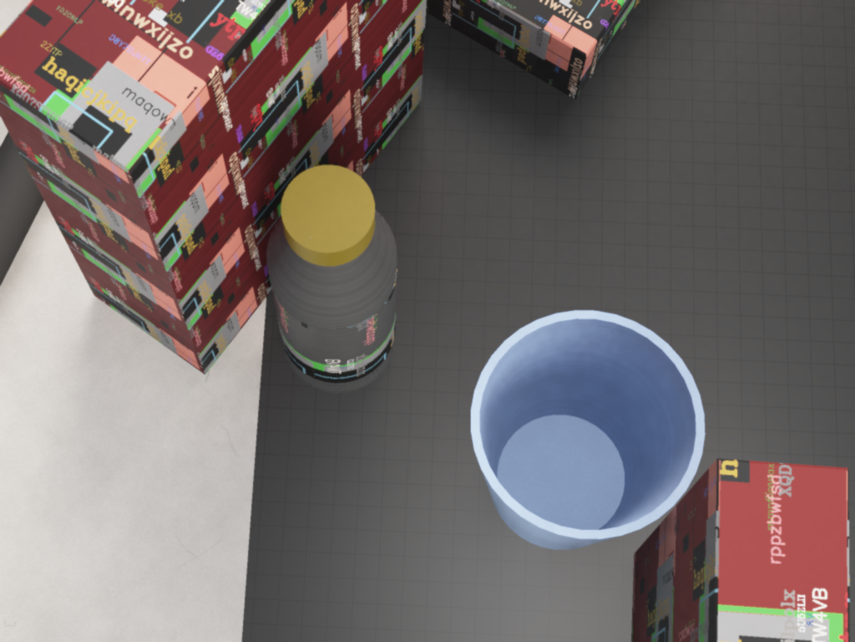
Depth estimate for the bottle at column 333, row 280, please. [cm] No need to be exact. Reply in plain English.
55 cm, roughly.
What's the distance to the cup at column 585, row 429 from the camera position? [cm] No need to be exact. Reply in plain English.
It's roughly 66 cm from the lens.
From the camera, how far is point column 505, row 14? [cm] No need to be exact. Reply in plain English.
It's 68 cm away.
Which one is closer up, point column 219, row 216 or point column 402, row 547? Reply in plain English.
Point column 219, row 216, by the look of it.
